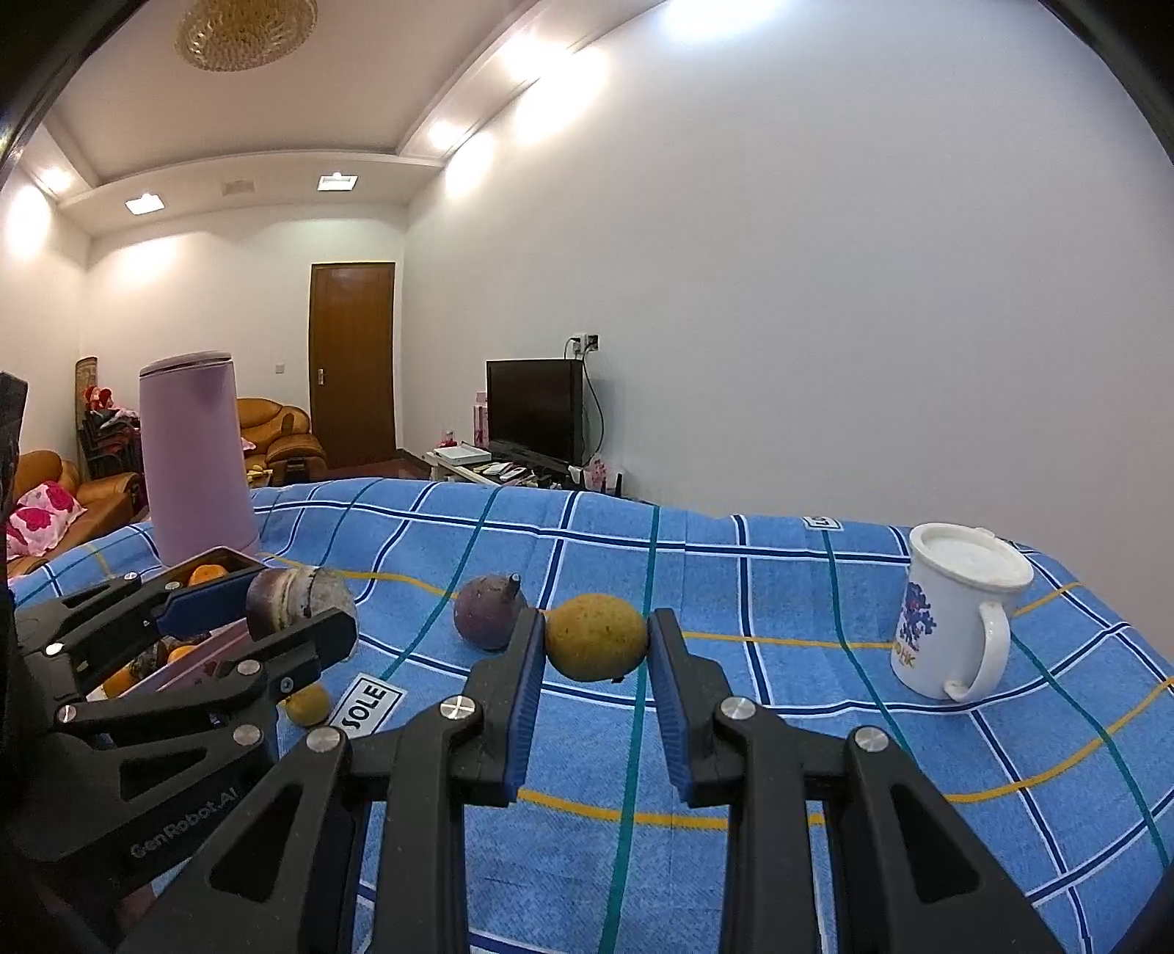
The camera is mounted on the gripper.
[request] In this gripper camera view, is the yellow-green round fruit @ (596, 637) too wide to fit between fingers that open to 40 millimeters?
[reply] no
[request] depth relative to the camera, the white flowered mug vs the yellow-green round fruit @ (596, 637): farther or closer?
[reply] farther
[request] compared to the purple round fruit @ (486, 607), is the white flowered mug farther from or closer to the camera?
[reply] closer
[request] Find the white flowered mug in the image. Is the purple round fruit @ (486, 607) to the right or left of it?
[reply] left
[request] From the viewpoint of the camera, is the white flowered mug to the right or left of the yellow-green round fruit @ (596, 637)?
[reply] right
